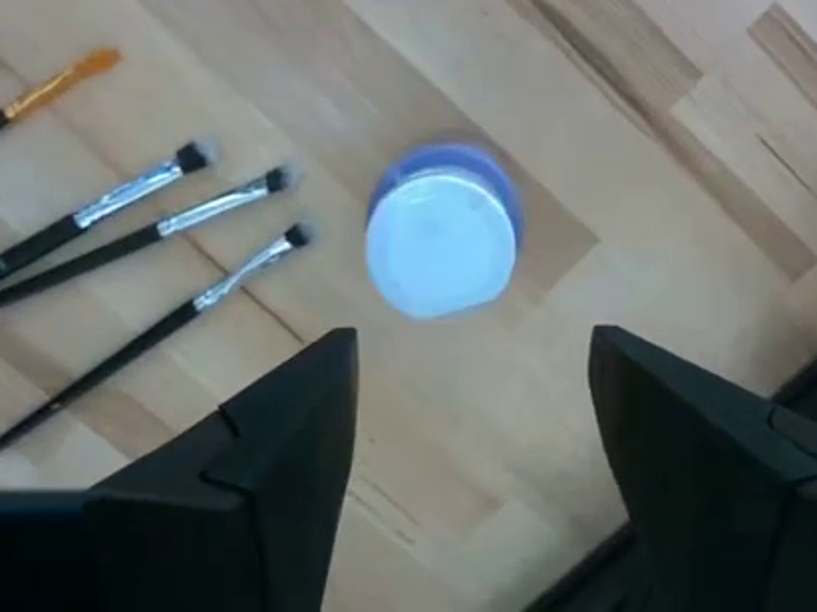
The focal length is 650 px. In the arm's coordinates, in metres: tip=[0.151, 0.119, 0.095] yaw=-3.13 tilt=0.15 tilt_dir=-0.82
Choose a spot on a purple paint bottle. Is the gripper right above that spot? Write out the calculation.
Purple paint bottle: pixel (442, 231)
Where the gripper would land: (493, 225)
Error right in the image: about -0.009 m
Error up in the image: about 0.020 m
Image right, in the arm's axes = (cos(yaw), sin(yaw)) = (cos(-3.13), sin(-3.13)) = (-1.000, -0.012)
Image up, in the arm's axes = (-sin(yaw), cos(yaw)) = (0.012, -1.000)
Move = error right * image right + error up * image up = -0.009 * (-1.000, -0.012) + 0.020 * (0.012, -1.000) = (0.009, -0.020) m
New position = tip + move = (0.151, 0.119) + (0.009, -0.020) = (0.160, 0.099) m
Length of the move = sqrt(0.009^2 + (-0.020)^2) = 0.022 m
Lined up (within 0.02 m)? 0.022 >= 0.02, so no
